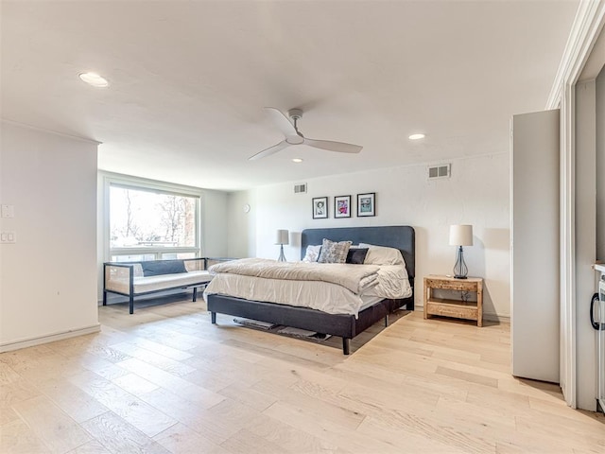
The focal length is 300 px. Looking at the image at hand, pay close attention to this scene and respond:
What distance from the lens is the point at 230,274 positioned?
3.79 meters

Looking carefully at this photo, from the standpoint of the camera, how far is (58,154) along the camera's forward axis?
3334 mm

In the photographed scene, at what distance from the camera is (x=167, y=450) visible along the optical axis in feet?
5.09

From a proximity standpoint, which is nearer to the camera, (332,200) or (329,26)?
(329,26)

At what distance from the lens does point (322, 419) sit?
1.81m

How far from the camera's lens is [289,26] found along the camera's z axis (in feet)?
5.41

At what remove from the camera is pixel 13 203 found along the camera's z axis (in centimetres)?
303

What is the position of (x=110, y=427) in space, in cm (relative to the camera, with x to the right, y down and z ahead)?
(-113, 117, 174)

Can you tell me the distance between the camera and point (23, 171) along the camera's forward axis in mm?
3090

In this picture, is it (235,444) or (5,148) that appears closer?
(235,444)

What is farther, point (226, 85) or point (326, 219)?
point (326, 219)

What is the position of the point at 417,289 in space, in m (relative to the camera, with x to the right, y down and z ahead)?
(1.79, 0.98, 4.63)

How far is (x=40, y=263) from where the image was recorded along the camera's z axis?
320 centimetres

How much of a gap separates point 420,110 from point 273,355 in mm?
2671

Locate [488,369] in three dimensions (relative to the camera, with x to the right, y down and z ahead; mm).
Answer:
(1565, 1199, 2504)

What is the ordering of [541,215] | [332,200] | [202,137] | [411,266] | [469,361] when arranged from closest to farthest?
[541,215], [469,361], [202,137], [411,266], [332,200]

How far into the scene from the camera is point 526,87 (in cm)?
235

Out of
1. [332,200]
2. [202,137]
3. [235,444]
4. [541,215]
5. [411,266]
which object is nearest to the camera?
[235,444]

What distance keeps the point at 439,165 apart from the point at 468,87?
234cm

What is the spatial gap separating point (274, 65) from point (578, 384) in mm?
2891

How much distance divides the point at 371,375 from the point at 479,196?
10.3ft

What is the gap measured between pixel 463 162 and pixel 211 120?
11.7ft

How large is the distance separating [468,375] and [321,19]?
9.01 feet
